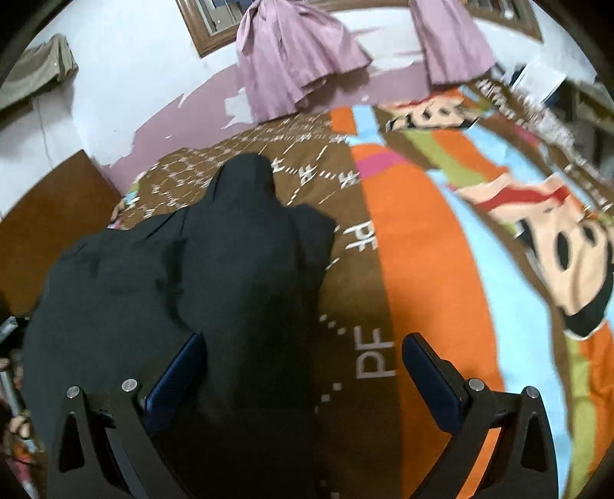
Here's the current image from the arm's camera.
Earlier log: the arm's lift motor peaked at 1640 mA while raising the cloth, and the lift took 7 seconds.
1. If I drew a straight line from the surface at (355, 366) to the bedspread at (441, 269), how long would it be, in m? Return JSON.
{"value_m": 0.085}
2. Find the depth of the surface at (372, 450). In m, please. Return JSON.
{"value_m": 0.085}
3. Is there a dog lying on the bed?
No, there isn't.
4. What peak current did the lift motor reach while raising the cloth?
1640 mA
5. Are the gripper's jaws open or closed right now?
They are open.
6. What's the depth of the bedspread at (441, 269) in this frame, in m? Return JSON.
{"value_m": 0.137}
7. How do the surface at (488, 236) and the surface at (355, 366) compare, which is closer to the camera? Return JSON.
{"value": "surface at (355, 366)"}
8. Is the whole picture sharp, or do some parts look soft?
The picture looks somewhat soft, with some blur in places.
